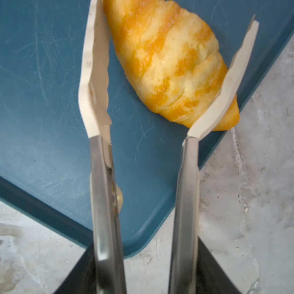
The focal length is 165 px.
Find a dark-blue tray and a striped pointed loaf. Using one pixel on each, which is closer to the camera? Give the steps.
Dark-blue tray: pixel (4, 89), depth ≈ 13.4 cm
Striped pointed loaf: pixel (169, 58), depth ≈ 10.6 cm
Comparison: 10.6 < 13.4
Answer: striped pointed loaf
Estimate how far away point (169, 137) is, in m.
0.159
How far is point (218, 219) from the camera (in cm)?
18.4
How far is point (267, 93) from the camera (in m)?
0.175
